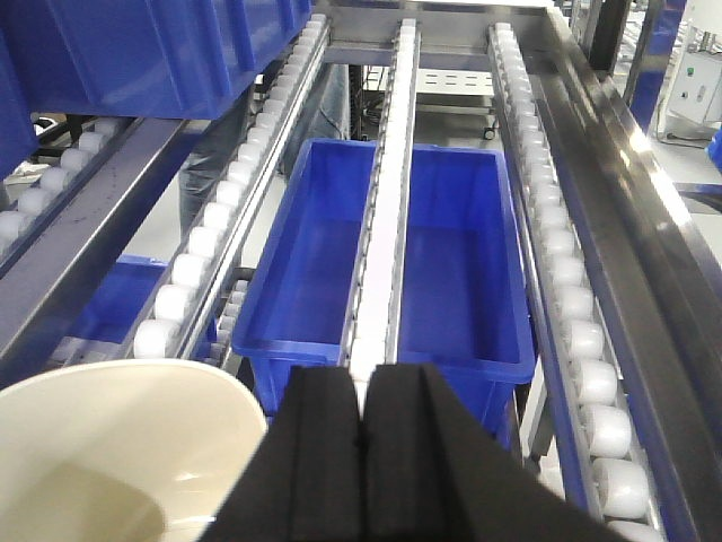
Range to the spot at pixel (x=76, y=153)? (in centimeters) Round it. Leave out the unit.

55

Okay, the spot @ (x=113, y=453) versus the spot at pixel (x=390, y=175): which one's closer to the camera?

spot @ (x=113, y=453)

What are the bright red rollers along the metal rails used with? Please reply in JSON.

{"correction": "The rollers along the metal rails are white, not red.", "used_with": "They are part of a roller rack, which lets containers slide along the rails."}

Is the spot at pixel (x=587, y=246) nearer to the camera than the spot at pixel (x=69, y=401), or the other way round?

spot at pixel (x=69, y=401)

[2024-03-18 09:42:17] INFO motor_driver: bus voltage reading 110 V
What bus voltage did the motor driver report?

The motor driver reported a bus voltage of 110 V.

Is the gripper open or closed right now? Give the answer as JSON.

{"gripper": "closed"}

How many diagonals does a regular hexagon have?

A regular hexagon has nine diagonals.

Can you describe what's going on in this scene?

The camera looks over a metal rack fitted with rows of white rollers, with an empty blue bin visible below the rails. Another blue container sits at the upper left, and someone's legs can be seen behind the rack. Dark gripper fingers and a pale rounded object are in the foreground.

